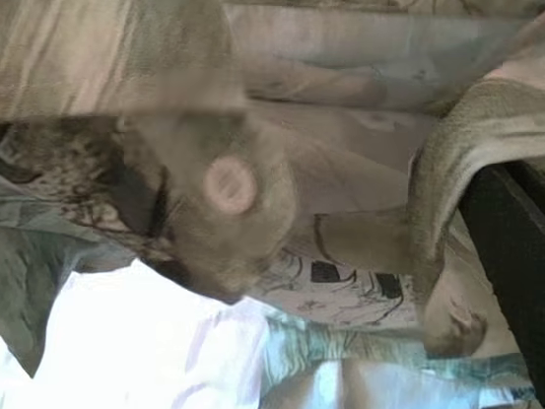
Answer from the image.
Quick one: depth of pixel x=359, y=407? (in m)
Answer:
0.476
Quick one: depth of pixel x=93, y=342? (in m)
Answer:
0.616
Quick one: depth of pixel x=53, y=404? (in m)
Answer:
0.648
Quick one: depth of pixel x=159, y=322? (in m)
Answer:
0.583
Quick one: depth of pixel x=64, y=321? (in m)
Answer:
0.640
